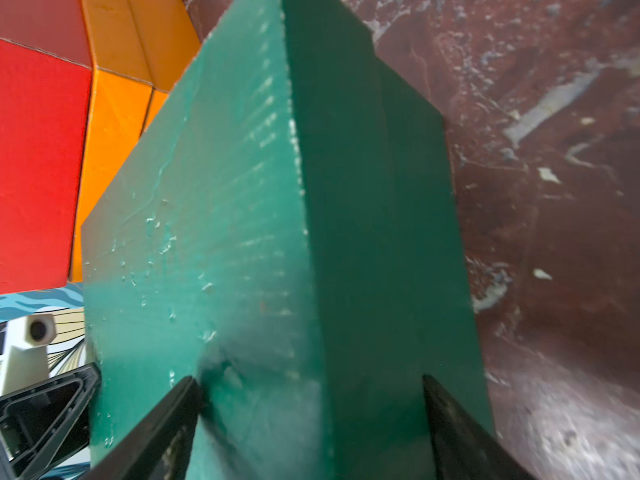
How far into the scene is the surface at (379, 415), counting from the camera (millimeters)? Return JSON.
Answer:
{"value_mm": 68}
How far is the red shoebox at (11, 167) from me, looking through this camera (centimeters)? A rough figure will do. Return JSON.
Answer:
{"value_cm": 22}
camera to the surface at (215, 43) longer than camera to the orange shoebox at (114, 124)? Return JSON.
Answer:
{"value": false}
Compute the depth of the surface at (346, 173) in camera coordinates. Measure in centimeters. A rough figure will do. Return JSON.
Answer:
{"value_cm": 7}
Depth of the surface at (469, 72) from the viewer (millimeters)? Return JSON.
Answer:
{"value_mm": 140}
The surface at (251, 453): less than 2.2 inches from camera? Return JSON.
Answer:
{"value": false}
